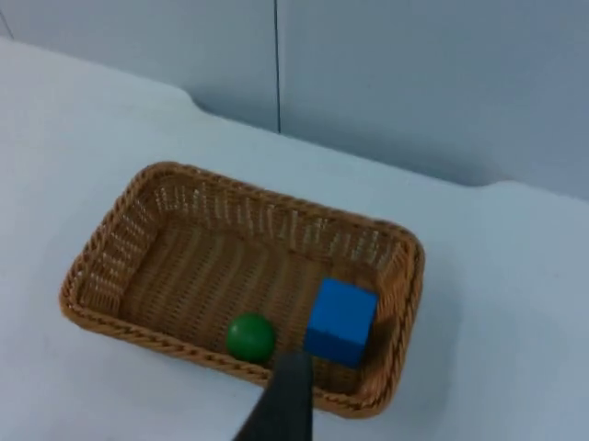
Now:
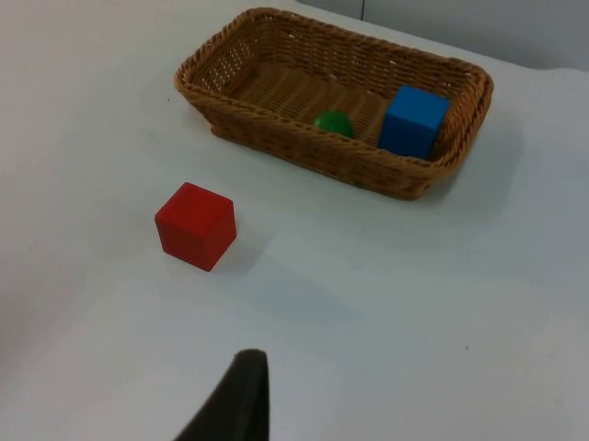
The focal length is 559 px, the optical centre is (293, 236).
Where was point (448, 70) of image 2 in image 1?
[375, 233]
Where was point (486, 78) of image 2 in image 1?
[416, 249]
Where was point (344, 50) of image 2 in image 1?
[258, 210]
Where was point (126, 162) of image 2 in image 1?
[16, 391]
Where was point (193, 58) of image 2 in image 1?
[81, 261]
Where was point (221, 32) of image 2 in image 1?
[113, 212]
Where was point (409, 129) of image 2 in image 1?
[336, 340]
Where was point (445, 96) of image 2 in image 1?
[375, 259]
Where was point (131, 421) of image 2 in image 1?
out of view
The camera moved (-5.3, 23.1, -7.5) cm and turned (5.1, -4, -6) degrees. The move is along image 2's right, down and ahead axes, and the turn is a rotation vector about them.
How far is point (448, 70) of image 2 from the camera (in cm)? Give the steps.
Same point in image 1: (375, 233)
Lens distortion: small
Without the rotation = (375, 233) rotated by (-5.1, 4, 6) degrees = (413, 294)
Parallax in y = 294 - 70 = 224 px
Pixels from centre = 294 - 236 = 58 px
Depth = (focal length * move down - pixels from centre * move ahead) / parallax = (559 * 23.1 - 58 * (-7.5)) / 224 = (12912.9 - (-435)) / 224 = 13347.9 / 224 = 59.6 cm
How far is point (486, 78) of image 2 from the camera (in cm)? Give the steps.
Same point in image 1: (416, 249)
Lens distortion: small
Without the rotation = (416, 249) rotated by (-5.1, 4, 6) degrees = (454, 315)
Parallax in y = 315 - 78 = 237 px
Pixels from centre = 315 - 236 = 79 px
Depth = (focal length * move down - pixels from centre * move ahead) / parallax = (559 * 23.1 - 79 * (-7.5)) / 237 = (12912.9 - (-592.5)) / 237 = 13505.4 / 237 = 57.0 cm
